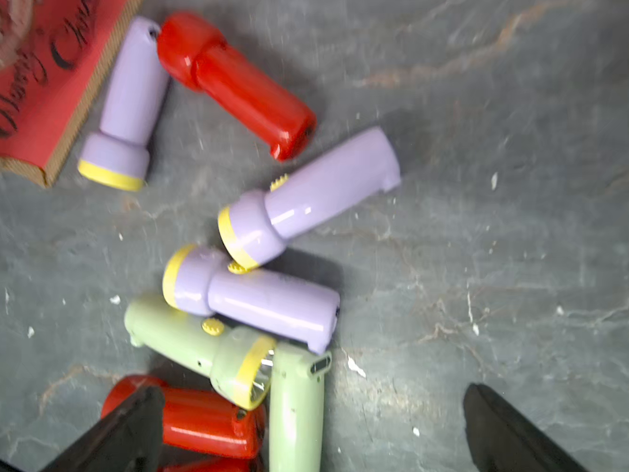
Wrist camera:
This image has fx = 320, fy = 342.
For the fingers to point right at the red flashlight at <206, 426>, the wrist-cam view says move down.
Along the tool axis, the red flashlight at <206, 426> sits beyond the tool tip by 7.9 centimeters.
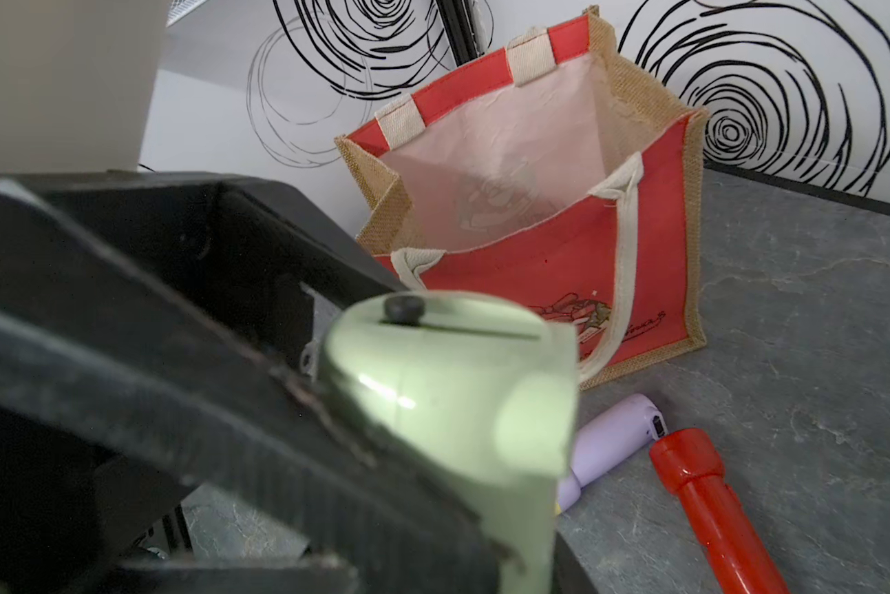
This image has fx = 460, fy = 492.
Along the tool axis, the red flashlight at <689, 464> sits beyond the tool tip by 18.7 centimeters.
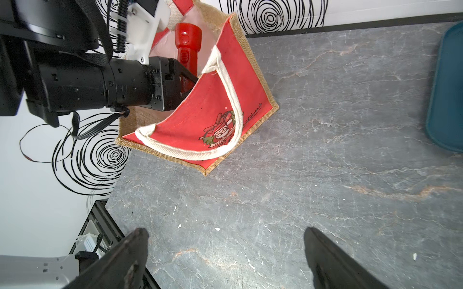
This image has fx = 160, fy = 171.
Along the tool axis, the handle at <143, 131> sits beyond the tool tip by 14.5 centimeters.
